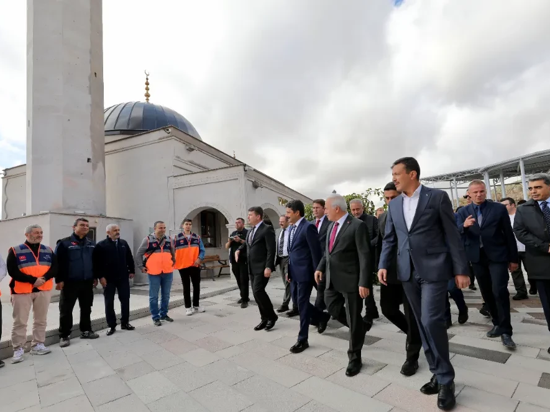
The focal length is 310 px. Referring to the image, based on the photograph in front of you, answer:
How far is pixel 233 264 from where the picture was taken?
8.19m

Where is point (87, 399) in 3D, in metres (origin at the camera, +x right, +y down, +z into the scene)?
(-1.82, 1.88, 2.97)

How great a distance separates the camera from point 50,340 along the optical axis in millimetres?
4982

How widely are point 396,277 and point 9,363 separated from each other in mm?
5219

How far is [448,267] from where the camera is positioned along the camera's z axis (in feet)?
8.99

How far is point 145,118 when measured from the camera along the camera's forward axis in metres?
19.5

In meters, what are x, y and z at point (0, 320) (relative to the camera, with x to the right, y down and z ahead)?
(-3.72, 1.55, 4.10)

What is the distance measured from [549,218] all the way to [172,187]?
13683mm

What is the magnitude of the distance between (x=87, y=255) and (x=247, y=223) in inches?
316

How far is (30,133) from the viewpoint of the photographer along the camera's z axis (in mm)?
11803

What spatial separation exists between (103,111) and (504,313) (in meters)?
15.1

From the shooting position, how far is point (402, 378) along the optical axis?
311 centimetres

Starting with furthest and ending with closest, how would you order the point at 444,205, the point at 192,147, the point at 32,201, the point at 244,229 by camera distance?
the point at 192,147, the point at 32,201, the point at 244,229, the point at 444,205

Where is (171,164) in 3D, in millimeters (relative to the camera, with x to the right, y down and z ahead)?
(-5024, -2003, 14972)

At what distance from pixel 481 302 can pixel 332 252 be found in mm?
4687

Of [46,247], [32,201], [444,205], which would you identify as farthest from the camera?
[32,201]

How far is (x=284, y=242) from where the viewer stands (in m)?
6.22

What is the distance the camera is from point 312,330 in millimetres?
5009

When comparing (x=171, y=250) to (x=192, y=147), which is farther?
(x=192, y=147)

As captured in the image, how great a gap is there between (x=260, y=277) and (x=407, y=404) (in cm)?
283

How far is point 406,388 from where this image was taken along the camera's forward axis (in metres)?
2.89

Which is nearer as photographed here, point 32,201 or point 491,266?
point 491,266

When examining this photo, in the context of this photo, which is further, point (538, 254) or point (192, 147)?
point (192, 147)
